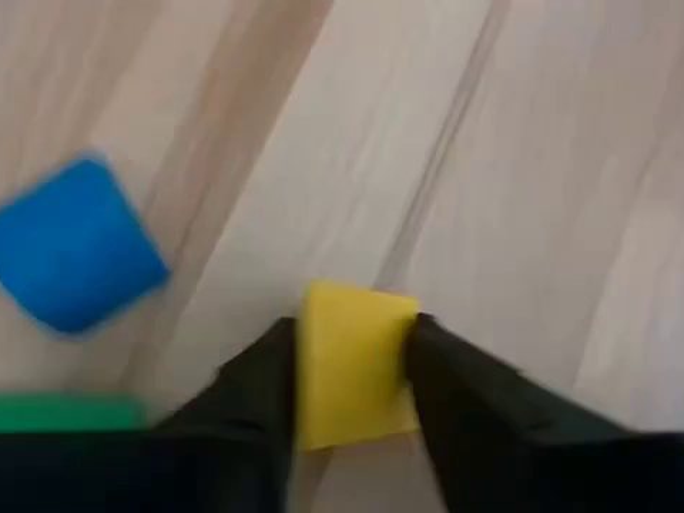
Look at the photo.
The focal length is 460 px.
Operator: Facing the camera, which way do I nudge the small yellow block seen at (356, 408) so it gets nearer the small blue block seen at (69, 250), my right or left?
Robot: right
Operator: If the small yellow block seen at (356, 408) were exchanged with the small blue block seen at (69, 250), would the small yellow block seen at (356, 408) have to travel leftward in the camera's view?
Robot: yes
